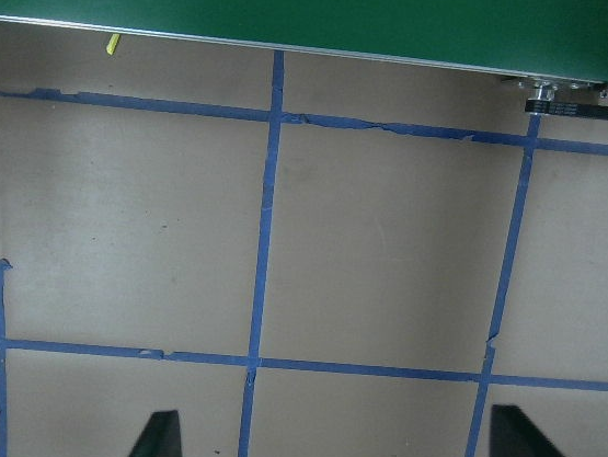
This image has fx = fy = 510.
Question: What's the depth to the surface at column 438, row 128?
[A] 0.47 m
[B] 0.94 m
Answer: [A] 0.47 m

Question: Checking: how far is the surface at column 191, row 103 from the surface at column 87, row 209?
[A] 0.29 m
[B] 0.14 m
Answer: [B] 0.14 m

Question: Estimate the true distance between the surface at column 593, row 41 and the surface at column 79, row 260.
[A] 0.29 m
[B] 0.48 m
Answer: [B] 0.48 m

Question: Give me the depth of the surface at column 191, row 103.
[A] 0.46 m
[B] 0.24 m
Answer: [A] 0.46 m

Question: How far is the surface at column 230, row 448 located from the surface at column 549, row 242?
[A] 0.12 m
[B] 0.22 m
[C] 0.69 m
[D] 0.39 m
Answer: [D] 0.39 m

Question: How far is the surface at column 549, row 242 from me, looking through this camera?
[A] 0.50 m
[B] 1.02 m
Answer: [A] 0.50 m

